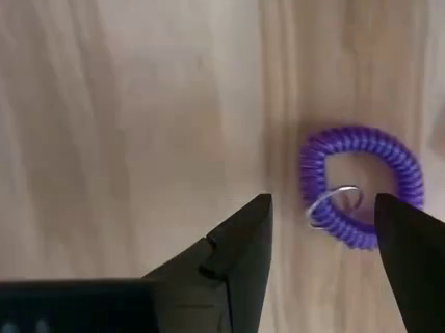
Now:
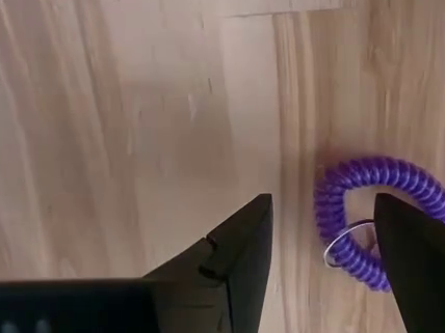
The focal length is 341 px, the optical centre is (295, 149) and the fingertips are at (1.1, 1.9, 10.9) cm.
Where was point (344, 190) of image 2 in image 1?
[325, 155]
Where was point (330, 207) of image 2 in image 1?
[312, 172]
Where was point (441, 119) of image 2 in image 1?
[409, 92]
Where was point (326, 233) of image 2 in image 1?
[309, 197]
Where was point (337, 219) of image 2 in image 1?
[319, 183]
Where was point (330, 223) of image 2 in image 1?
[312, 187]
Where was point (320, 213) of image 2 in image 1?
[303, 177]
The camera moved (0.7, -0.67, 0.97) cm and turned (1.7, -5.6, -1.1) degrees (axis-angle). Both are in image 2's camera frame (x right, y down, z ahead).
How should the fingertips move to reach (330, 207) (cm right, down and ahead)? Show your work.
In image 1: (312, 172)
Lens distortion: small
Without the rotation = (312, 172) rotated by (-1.7, 5.6, 1.1) degrees = (345, 183)
Shift in y = 183 − 207 = -24 px
Pixels from centre = 183 − 149 = 34 px
Depth = (focal length × move down − pixels from centre × move ahead) ÷ shift = (341 × (-0.67) − 34 × 0.97) ÷ (-24) = (-228.47 − 32.98) ÷ (-24) = -261.45 ÷ (-24) = 10.9 cm
Right of the camera = (x − centre x) × depth ÷ focal length = (330 − 295) × 10.9 ÷ 341 = 1.1 cm
Down from the camera = (y − centre y) × depth ÷ focal length = (207 − 149) × 10.9 ÷ 341 = 1.9 cm
From the fingertips = (right, down, depth) − fingertips = (1.1, 1.9, 10.9) − (1.1, 1.9, 10.9) = (0.0, 0.0, 0.0) cm
Would the fingertips close on that exact spot? yes
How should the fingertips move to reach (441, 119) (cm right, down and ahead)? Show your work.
In image 1: (409, 92)
Lens distortion: small
Without the rotation = (409, 92) rotated by (-1.7, 5.6, 1.1) degrees = (448, 103)
Shift in y = 103 − 119 = -16 px
Pixels from centre = 103 − 149 = -46 px
Depth = (focal length × move down − pixels from centre × move ahead) ÷ shift = (341 × (-0.67) − (-46) × 0.97) ÷ (-16) = (-228.47 − (-44.62)) ÷ (-16) = -183.85 ÷ (-16) = 11.5 cm
Right of the camera = (x − centre x) × depth ÷ focal length = (441 − 295) × 11.5 ÷ 341 = 4.9 cm
Down from the camera = (y − centre y) × depth ÷ focal length = (119 − 149) × 11.5 ÷ 341 = -1.0 cm
From the fingertips = (right, down, depth) − fingertips = (4.9, -1.0, 11.5) − (1.1, 1.9, 10.9) = (3.8, -2.9, 0.6) cm
Would the fingertips close on that exact spot? no
